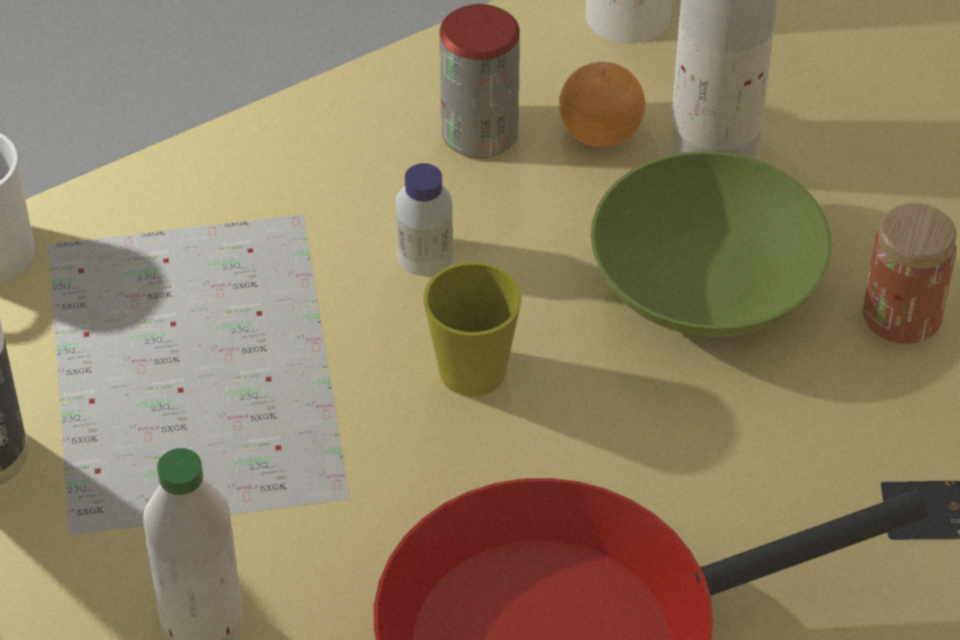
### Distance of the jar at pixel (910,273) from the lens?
6.4ft, roughly.

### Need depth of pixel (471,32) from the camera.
It's 6.8ft away.

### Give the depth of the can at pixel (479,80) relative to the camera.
Depth: 6.8ft.

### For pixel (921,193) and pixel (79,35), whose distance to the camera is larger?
Pixel (79,35) is the farther one.

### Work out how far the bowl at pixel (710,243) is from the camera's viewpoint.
The depth is 6.8ft.

